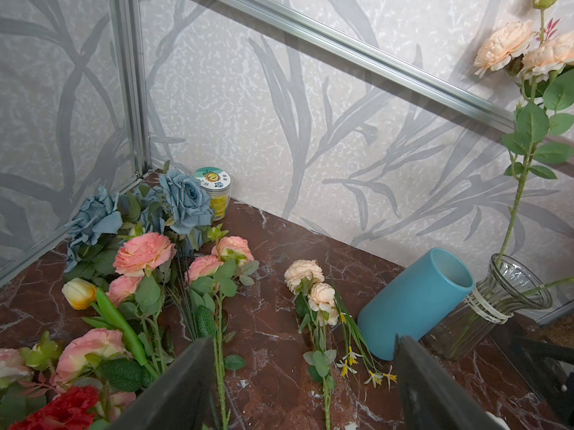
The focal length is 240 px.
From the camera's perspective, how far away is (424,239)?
613 mm

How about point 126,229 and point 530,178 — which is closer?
point 126,229

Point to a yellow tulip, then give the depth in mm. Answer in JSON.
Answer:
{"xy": [80, 294], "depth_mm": 354}

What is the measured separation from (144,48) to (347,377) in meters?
0.70

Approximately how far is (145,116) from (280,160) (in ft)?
1.07

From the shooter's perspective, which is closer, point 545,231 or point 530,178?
point 530,178

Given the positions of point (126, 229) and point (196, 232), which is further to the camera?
point (196, 232)

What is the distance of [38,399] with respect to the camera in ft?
0.96

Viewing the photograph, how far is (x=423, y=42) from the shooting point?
39.4 cm

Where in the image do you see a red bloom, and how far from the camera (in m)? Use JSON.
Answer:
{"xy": [61, 409], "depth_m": 0.234}

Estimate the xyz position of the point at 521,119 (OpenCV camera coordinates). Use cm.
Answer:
(34.6, -13.2, 33.0)

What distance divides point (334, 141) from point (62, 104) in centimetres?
49.5

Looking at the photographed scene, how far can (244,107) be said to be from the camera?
1.730 ft

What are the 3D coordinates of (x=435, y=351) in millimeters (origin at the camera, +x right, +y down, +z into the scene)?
(309, 266, 480)

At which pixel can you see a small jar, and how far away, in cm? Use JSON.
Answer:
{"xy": [217, 190], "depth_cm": 51.8}

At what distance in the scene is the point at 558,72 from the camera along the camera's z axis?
0.30 metres

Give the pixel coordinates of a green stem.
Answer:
(220, 372)

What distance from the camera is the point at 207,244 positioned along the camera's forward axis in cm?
51.9

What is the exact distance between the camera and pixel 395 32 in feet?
1.30

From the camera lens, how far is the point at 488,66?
0.35 metres

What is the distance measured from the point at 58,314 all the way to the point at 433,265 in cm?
54.0
